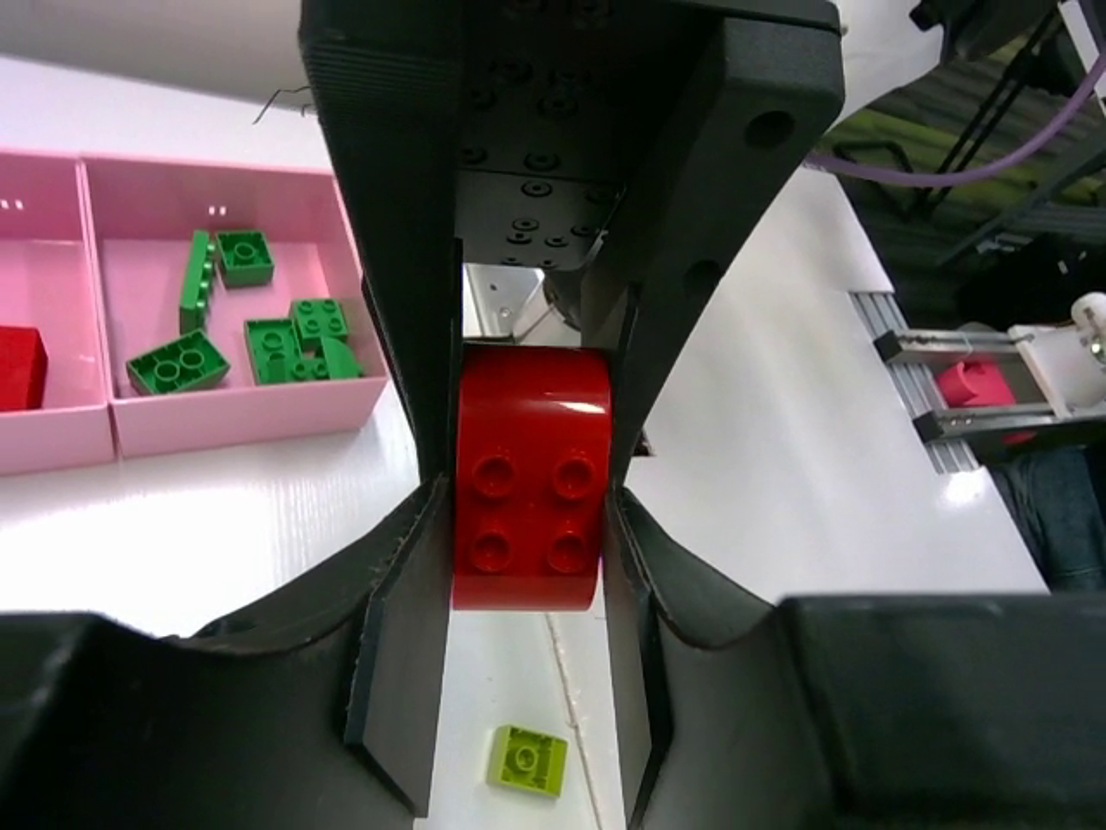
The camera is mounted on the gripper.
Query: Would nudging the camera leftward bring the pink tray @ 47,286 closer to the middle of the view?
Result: yes
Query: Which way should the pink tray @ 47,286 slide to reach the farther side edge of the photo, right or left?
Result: right
